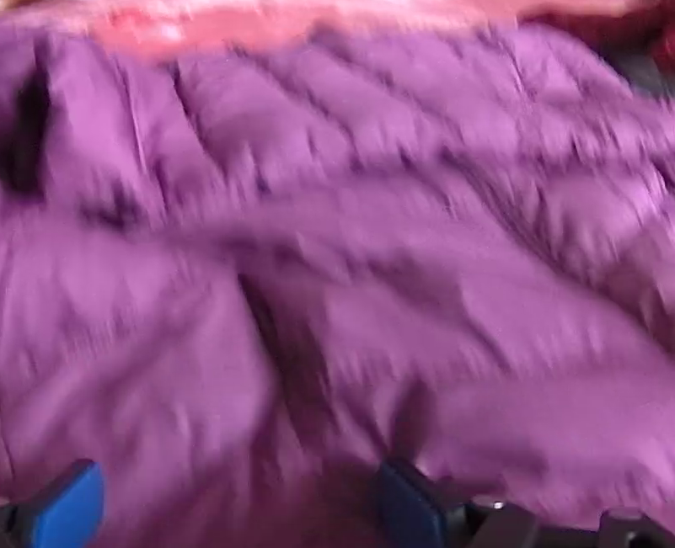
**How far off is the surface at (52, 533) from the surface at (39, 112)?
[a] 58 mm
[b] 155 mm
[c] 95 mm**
[b] 155 mm

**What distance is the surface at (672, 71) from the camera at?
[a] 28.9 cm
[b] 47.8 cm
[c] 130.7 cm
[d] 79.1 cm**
[b] 47.8 cm

